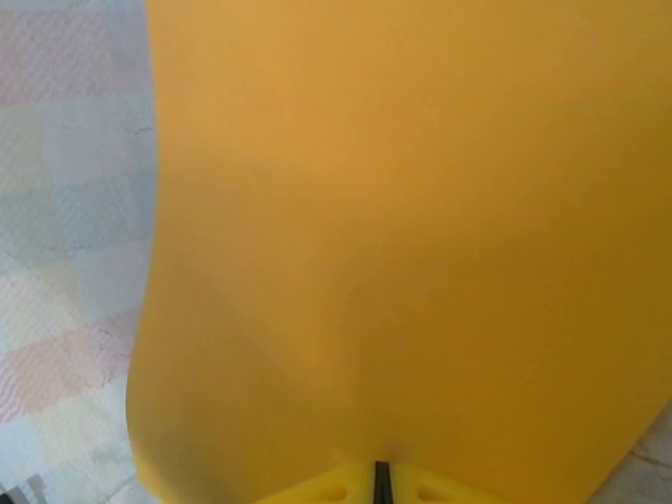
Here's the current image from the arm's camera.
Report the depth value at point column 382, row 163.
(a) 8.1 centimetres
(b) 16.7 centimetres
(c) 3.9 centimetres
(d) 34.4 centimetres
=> (a) 8.1 centimetres
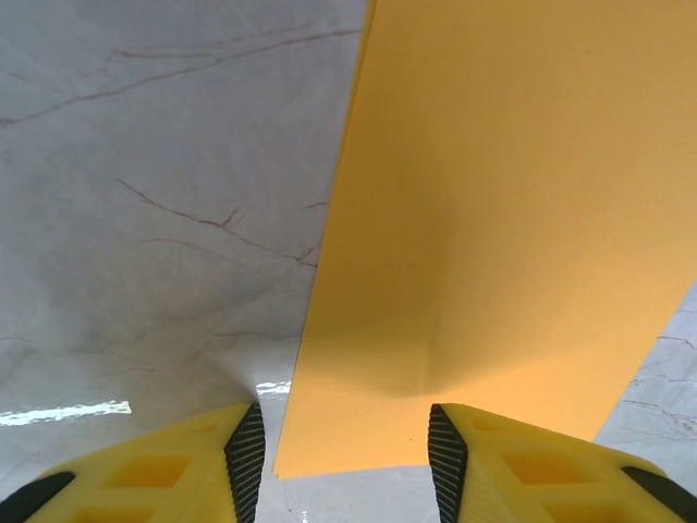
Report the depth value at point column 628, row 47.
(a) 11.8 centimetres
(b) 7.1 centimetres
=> (b) 7.1 centimetres
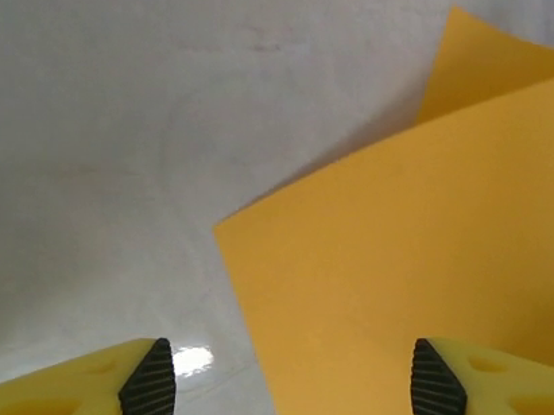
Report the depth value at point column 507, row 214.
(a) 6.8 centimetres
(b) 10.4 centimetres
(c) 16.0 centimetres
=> (c) 16.0 centimetres
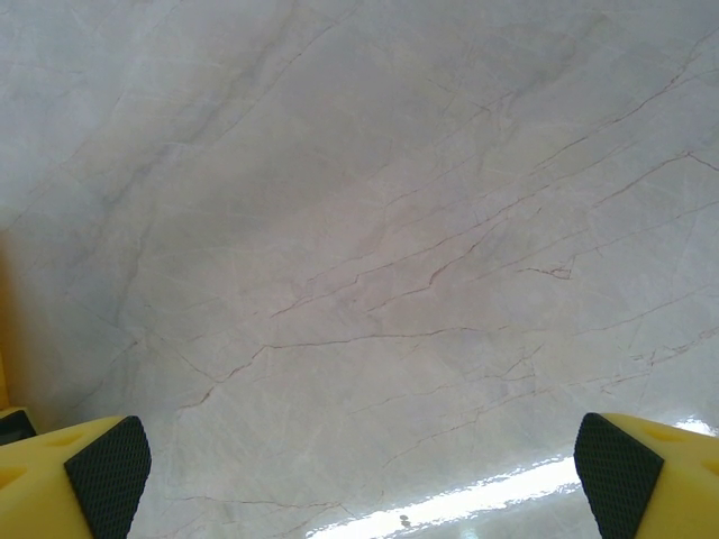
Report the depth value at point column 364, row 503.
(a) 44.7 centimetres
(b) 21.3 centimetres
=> (b) 21.3 centimetres
